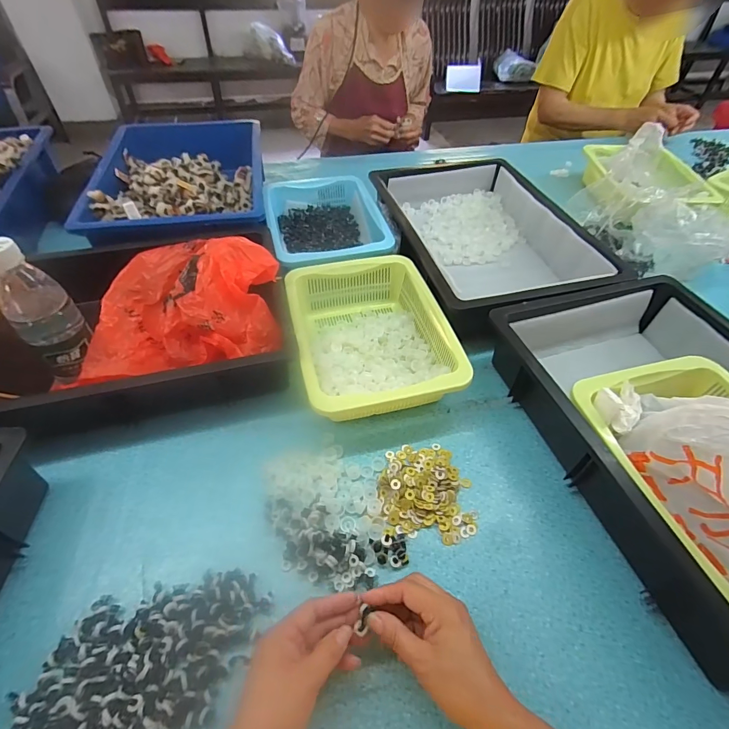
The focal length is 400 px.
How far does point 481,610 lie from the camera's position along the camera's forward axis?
393 millimetres

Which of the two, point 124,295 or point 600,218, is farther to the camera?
point 600,218

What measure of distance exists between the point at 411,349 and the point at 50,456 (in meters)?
0.470

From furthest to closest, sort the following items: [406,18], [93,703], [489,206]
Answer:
[406,18]
[489,206]
[93,703]

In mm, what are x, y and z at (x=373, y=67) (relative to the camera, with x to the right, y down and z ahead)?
(28, -903, 1217)

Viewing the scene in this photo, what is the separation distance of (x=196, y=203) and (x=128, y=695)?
0.740 m

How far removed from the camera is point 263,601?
0.388 metres

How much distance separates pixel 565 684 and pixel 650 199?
2.577ft

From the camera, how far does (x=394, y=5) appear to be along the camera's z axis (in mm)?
1113

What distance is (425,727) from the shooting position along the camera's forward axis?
33.4 centimetres

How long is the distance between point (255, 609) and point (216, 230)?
1.958ft

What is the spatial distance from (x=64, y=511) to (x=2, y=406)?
5.14 inches

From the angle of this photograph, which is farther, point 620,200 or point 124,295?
point 620,200

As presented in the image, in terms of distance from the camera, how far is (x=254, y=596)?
0.389 m

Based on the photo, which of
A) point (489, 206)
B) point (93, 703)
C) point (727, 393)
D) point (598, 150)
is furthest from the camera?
point (598, 150)

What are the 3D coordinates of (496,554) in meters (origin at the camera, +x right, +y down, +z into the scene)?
(0.141, 0.204, 0.428)

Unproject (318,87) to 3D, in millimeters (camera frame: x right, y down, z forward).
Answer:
(-146, -877, 1264)

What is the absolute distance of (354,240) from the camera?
806 mm

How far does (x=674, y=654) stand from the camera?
14.80 inches

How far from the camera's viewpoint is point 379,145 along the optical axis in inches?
51.60

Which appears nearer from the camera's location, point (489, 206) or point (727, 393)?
point (727, 393)

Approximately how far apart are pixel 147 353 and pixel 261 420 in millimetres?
170

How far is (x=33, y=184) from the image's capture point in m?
0.806
